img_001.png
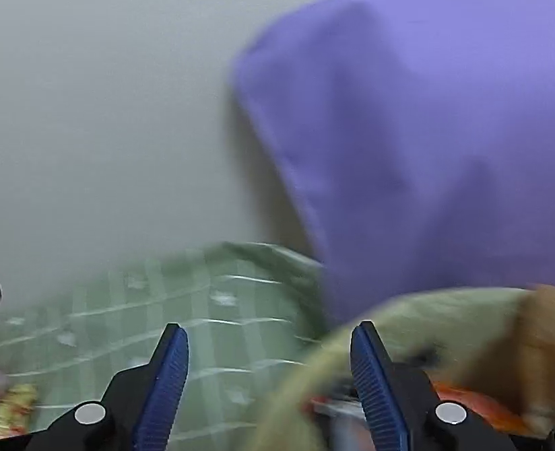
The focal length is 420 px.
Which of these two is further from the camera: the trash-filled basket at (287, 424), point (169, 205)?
Looks like point (169, 205).
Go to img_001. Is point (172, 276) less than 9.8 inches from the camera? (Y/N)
N.
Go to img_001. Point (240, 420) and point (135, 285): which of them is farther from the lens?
My answer is point (135, 285).
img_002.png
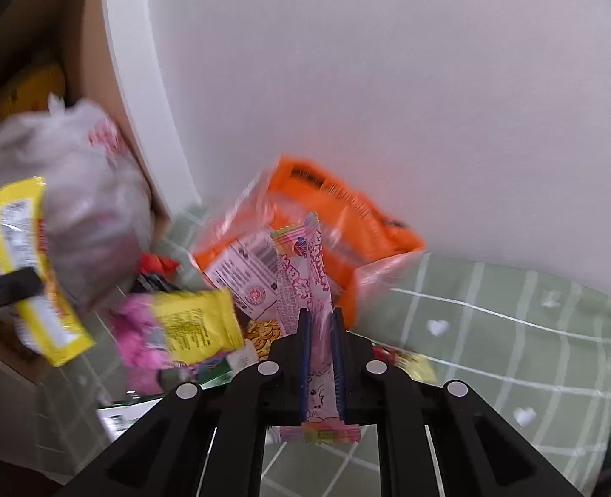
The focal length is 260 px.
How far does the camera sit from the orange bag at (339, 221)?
Maybe 7.2 inches.
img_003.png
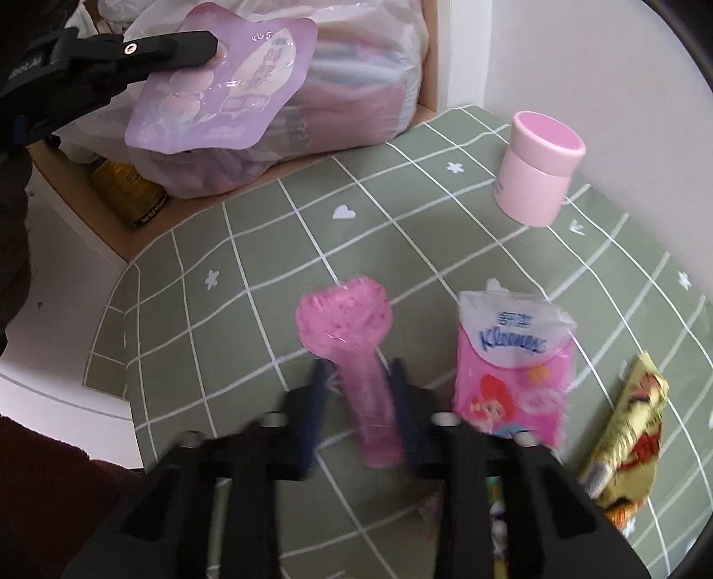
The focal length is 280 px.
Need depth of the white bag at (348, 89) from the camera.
Close to 6.1 inches.
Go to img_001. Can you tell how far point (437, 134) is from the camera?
It's 11.0 inches away.
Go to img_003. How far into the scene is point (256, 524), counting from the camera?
It's 1.6 inches away.
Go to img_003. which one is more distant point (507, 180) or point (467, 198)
Point (467, 198) is farther.
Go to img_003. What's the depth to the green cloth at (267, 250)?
6.8 inches or so.
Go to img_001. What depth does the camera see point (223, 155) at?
I'd estimate 15.7 inches.
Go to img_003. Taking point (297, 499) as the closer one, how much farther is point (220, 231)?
3.3 inches farther.
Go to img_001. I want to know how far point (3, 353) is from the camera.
Its depth is about 16.8 inches.
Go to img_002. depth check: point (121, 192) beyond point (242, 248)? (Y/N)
Y.
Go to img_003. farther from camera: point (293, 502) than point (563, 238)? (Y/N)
N.
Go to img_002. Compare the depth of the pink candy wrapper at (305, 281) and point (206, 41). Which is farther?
Point (206, 41) is deeper.
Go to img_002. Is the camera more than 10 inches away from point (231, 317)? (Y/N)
N.
